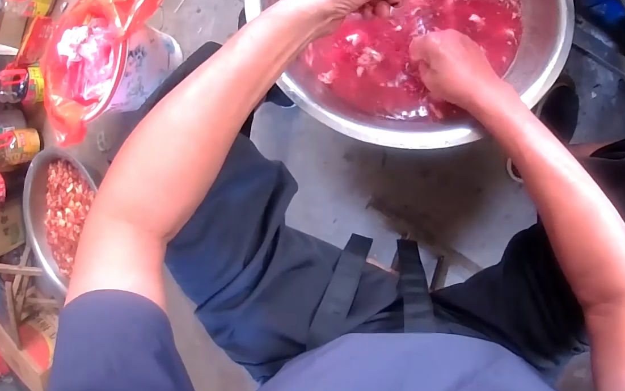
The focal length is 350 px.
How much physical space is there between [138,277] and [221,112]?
13.3 centimetres

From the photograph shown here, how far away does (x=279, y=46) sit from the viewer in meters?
0.260

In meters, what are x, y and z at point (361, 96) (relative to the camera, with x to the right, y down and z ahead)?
(0.058, -0.120, 0.407)

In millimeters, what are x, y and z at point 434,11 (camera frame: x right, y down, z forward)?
(147, -233, 376)

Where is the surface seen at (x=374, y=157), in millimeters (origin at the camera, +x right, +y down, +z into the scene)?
(127, -77, 701)

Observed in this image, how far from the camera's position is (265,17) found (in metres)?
0.248

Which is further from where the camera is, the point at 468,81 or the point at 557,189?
the point at 468,81

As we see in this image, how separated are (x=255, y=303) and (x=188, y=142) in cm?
17.8

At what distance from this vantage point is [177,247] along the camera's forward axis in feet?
1.020

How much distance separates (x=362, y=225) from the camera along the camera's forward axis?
2.468 feet

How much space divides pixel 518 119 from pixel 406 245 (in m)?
0.271

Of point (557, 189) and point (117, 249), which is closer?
point (117, 249)

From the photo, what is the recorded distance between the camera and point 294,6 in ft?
0.822

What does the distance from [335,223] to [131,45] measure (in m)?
0.561

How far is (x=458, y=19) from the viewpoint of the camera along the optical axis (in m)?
0.374

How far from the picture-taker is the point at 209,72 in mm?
244

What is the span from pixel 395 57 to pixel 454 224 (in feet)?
1.398

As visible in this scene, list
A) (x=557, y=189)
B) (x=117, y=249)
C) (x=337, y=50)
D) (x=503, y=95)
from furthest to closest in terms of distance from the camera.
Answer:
(x=337, y=50)
(x=503, y=95)
(x=557, y=189)
(x=117, y=249)

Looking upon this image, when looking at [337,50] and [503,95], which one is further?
[337,50]

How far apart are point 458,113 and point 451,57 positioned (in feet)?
0.278

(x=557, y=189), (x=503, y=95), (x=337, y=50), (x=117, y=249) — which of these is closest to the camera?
(x=117, y=249)

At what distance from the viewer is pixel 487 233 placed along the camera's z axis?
0.700 m

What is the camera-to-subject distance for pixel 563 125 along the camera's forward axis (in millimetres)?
583
